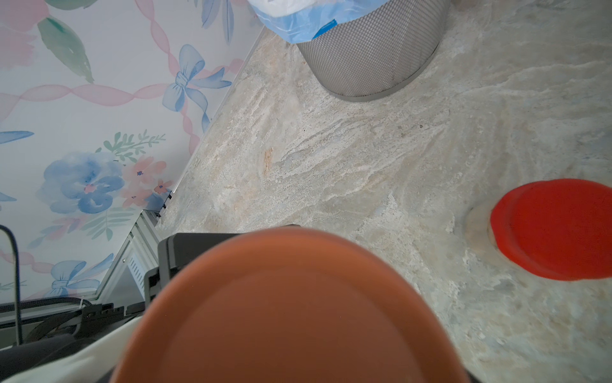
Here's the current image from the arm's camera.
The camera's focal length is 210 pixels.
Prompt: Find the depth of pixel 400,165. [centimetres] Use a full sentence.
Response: Pixel 400,165 is at a depth of 32.7cm.

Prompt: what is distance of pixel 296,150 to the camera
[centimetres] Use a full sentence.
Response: Pixel 296,150 appears at a camera distance of 41.6cm.

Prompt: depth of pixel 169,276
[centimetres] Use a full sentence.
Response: From where the picture was taken, pixel 169,276 is about 12.7cm away.

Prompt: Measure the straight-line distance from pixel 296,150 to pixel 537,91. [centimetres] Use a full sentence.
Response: The real-world distance between pixel 296,150 and pixel 537,91 is approximately 33.9cm.

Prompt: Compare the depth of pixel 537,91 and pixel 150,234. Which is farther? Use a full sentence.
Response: Ranking pixel 537,91 and pixel 150,234 by depth, the farther comes out as pixel 150,234.

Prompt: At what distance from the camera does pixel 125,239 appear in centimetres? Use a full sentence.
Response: Looking through the camera, pixel 125,239 is about 60.2cm away.

